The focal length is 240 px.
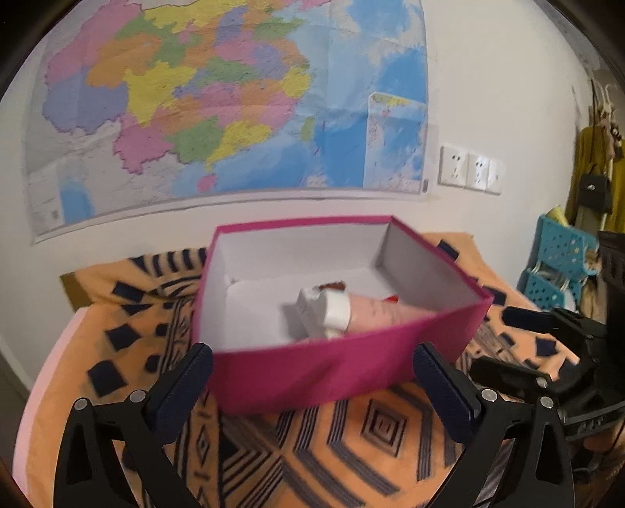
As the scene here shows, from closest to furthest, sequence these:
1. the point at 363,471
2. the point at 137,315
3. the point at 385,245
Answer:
1. the point at 363,471
2. the point at 137,315
3. the point at 385,245

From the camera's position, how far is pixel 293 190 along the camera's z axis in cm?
39.0

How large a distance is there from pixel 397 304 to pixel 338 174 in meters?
0.26

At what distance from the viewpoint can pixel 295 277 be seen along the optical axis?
0.41 meters

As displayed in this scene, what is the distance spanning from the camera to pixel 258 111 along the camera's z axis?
31.0cm

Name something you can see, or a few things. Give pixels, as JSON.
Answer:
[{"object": "blue perforated basket", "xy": [558, 266]}]

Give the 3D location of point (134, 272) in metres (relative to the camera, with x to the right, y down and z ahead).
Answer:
(-0.314, -0.005, 0.337)

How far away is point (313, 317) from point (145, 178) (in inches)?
14.26

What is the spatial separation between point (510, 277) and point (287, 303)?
2.666 feet

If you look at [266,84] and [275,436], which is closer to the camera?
[275,436]

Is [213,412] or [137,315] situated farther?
[137,315]

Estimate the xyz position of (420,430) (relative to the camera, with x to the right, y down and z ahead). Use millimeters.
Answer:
(106, 155, 188)

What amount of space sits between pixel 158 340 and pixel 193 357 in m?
0.26

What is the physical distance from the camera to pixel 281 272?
400 millimetres

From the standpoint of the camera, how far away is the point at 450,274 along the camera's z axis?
10.70 inches

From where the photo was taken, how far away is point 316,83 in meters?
0.30

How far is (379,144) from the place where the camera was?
37.7 centimetres

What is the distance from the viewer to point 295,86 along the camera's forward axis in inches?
11.81
